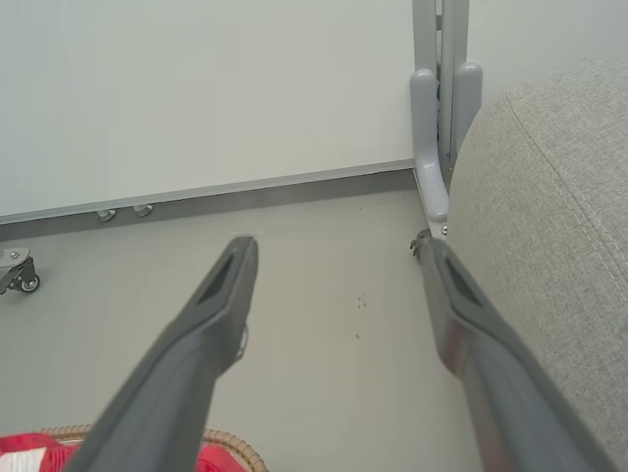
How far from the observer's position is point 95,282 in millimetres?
774

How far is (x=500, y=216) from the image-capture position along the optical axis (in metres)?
0.29

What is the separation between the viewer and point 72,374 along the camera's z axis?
0.63 metres

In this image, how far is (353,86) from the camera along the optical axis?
2.105 ft

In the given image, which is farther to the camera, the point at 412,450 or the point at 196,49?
the point at 196,49

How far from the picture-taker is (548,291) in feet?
0.75

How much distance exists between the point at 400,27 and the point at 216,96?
305 millimetres

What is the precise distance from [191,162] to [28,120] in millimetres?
283

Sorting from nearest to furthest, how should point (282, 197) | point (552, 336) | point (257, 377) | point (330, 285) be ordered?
point (552, 336) → point (257, 377) → point (330, 285) → point (282, 197)

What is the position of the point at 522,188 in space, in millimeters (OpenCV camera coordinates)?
(142, -32, 275)

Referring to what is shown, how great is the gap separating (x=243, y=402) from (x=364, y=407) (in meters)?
0.16

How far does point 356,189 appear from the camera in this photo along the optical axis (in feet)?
2.67

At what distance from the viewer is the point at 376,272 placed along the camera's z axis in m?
0.65

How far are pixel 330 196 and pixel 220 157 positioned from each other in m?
0.22

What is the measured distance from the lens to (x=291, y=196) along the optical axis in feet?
2.76

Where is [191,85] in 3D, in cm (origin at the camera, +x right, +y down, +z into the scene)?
(-19.5, -24.1, 65.1)

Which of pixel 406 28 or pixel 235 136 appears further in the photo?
pixel 235 136

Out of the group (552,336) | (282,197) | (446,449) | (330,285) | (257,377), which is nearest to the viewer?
(552,336)

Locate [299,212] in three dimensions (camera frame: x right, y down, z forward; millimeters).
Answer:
(-27, -45, 798)

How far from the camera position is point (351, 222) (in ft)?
2.45

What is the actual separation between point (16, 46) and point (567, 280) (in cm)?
78.3

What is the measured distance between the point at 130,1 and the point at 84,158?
0.31m

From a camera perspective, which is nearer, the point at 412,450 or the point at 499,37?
the point at 412,450
